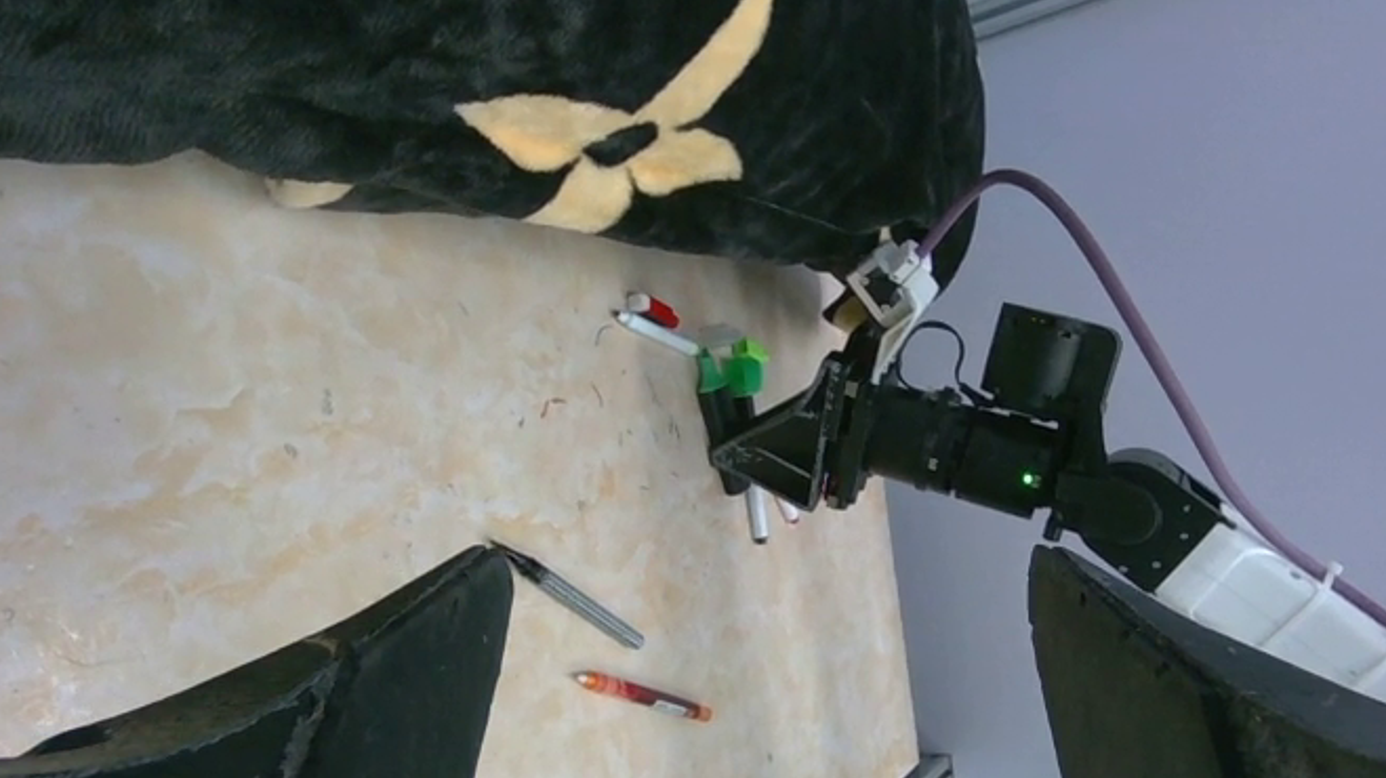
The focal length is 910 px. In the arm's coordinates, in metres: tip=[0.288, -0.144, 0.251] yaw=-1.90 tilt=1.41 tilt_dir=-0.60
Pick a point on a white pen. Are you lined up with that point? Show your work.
White pen: pixel (629, 322)
Spot straight below the gripper: (64, 676)
Gap right in the image ~ 0.234 m
Gap up in the image ~ 0.235 m
Image right, in the arm's axes = (cos(yaw), sin(yaw)) = (cos(-1.90), sin(-1.90)) = (-0.323, -0.946)
Image up, in the arm's axes = (-sin(yaw), cos(yaw)) = (0.946, -0.323)
Move = gap right * image right + gap up * image up = 0.234 * (-0.323, -0.946) + 0.235 * (0.946, -0.323) = (0.147, -0.297) m
Target = tip + move = (0.288, -0.144) + (0.147, -0.297) = (0.435, -0.441) m
Length of the move = sqrt(0.147**2 + (-0.297)**2) = 0.331 m
Lined up (within 0.02 m)? 0.331 >= 0.02, so no
